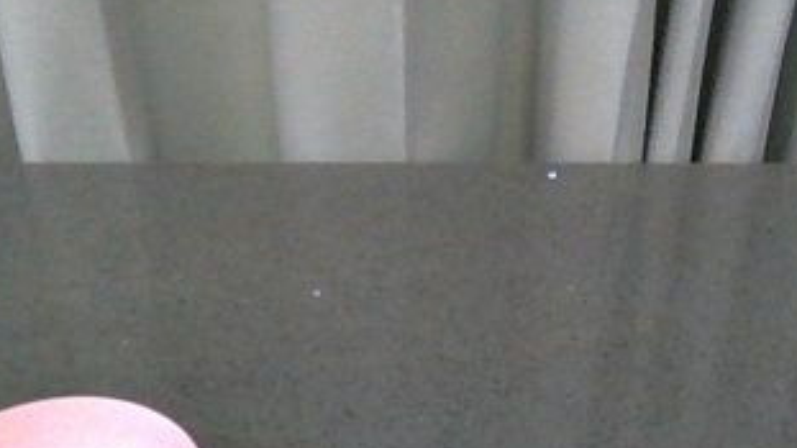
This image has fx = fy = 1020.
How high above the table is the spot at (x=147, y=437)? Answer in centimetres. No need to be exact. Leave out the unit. 3
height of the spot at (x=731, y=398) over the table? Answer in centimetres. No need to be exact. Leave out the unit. 0
